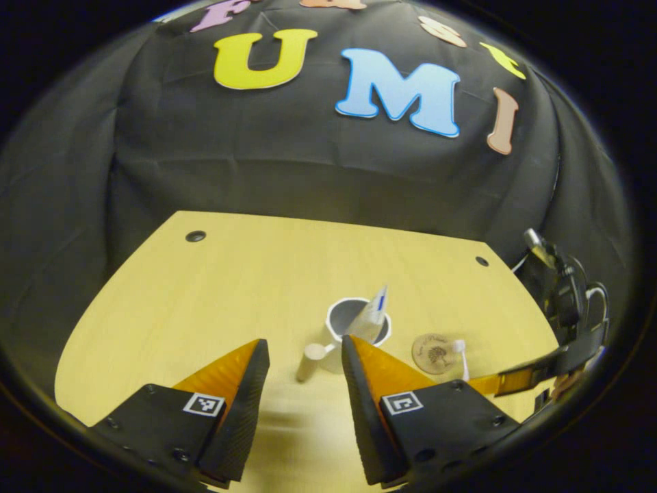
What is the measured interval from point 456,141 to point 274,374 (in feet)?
2.925

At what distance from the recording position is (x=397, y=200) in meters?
0.716

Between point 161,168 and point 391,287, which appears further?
point 161,168

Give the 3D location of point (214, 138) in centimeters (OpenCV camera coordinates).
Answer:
(-36.6, -41.3, 57.3)

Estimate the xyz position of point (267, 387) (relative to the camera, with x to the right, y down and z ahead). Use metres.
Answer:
(-0.081, 0.229, 0.242)

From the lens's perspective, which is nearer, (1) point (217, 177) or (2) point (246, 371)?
(2) point (246, 371)

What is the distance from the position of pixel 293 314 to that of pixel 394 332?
0.195 meters

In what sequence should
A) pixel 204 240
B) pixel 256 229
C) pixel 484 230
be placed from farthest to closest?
pixel 484 230 > pixel 256 229 > pixel 204 240

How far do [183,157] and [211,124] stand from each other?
17.2cm

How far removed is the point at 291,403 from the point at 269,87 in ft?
2.882

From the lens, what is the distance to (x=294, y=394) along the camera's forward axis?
240 millimetres

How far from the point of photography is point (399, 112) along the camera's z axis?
1.757 ft

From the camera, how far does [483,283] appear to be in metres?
0.547

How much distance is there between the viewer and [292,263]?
512mm

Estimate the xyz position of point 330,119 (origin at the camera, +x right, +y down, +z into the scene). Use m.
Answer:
(0.019, -0.449, 0.578)

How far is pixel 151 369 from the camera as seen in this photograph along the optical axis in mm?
202

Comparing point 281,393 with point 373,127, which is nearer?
point 281,393

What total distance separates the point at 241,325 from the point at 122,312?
265 mm

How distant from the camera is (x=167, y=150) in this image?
56.4 centimetres

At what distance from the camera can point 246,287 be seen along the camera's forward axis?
417 mm

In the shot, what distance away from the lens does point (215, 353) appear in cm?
27.1

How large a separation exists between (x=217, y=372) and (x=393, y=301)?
0.415 metres

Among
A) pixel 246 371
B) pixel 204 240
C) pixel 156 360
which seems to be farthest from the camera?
pixel 204 240
